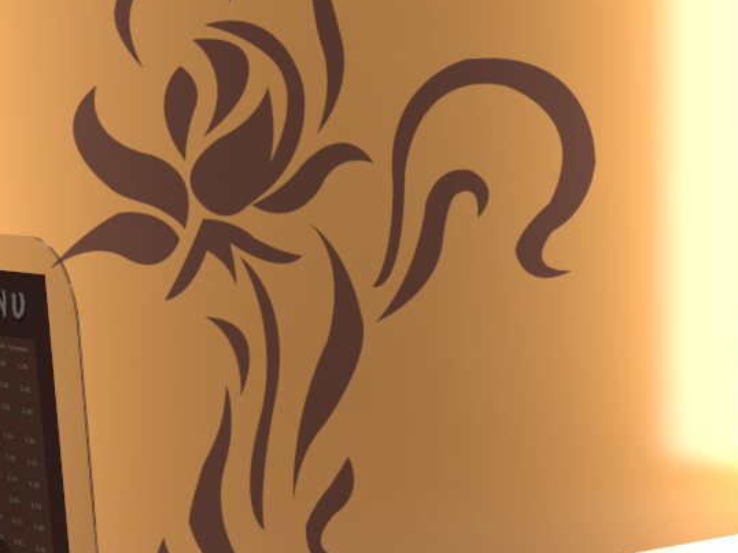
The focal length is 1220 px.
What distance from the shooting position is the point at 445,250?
3707 millimetres

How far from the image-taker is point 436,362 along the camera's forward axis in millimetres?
3751

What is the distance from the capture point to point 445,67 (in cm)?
363

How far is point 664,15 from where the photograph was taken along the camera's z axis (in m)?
3.82

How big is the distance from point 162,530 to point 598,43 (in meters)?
1.98

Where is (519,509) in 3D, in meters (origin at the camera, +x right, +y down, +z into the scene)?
(0.49, 0.75, 3.91)

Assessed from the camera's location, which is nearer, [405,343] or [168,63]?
[168,63]

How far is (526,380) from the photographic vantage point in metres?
3.85

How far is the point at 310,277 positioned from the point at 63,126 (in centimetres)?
82

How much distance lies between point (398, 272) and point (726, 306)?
3.86ft

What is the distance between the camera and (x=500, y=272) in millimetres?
3773

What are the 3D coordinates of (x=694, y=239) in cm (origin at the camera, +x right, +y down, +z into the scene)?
(107, -12, 397)

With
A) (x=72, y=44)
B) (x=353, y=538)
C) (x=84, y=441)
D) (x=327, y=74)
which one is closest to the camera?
(x=84, y=441)

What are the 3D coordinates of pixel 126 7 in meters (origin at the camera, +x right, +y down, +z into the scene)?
(-0.65, -0.73, 3.33)

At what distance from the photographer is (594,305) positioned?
3.89 meters

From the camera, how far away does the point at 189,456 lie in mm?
3553

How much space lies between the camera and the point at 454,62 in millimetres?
3632

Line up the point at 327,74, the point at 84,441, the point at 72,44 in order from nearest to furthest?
the point at 84,441, the point at 72,44, the point at 327,74

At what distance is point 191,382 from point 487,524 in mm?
1082

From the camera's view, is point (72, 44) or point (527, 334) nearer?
point (72, 44)

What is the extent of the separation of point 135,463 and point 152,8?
1278 mm

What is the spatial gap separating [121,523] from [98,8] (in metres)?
1.45

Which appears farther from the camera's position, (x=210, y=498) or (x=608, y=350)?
(x=608, y=350)
